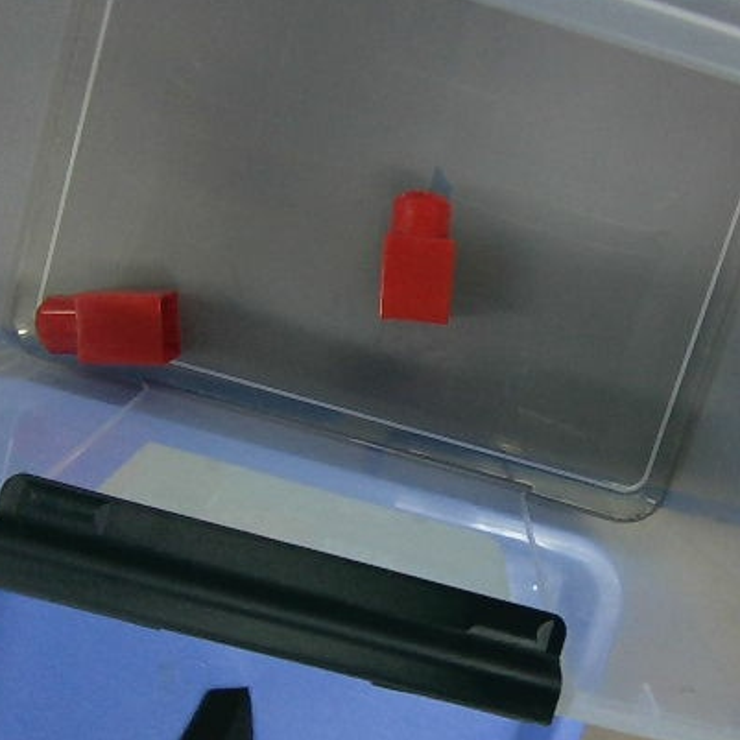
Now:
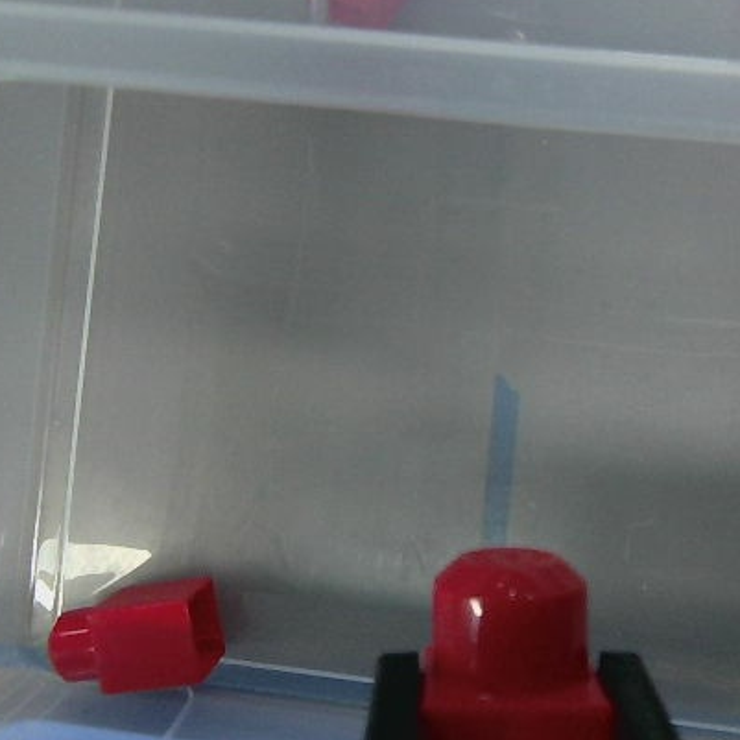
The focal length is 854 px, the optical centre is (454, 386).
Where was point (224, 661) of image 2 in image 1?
[176, 363]
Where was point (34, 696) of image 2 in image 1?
[13, 364]
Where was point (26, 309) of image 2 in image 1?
[43, 36]
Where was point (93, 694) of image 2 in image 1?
[65, 370]
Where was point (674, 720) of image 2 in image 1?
[527, 462]
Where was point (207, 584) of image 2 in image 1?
[173, 294]
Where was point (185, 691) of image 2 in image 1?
[141, 382]
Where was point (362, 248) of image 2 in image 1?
[342, 38]
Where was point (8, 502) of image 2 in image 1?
[6, 203]
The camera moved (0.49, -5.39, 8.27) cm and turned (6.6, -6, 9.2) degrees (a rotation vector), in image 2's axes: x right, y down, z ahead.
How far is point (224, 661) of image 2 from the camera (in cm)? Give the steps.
In image 1: (176, 363)
Lens distortion: small
With the camera's turn undone = (176, 363) rotated by (-6.6, 6, -9.2) degrees = (278, 497)
Disparity in y = 497 - 661 = -164 px
Pixels from centre = 497 - 386 = 111 px
Depth = (focal length * move down - pixels from centre * move ahead) / disparity = (854 * (-5.39) - 111 * 8.27) / (-164) = (-4603.06 - 917.97) / (-164) = -5521.03 / (-164) = 33.7 cm
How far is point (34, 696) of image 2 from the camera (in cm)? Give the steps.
In image 1: (13, 364)
Lens distortion: small
With the camera's turn undone = (13, 364) rotated by (-6.6, 6, -9.2) degrees = (127, 522)
Disparity in y = 522 - 696 = -174 px
Pixels from centre = 522 - 386 = 136 px
Depth = (focal length * move down - pixels from centre * move ahead) / disparity = (854 * (-5.39) - 136 * 8.27) / (-174) = (-4603.06 - 1124.72) / (-174) = -5727.78 / (-174) = 32.9 cm
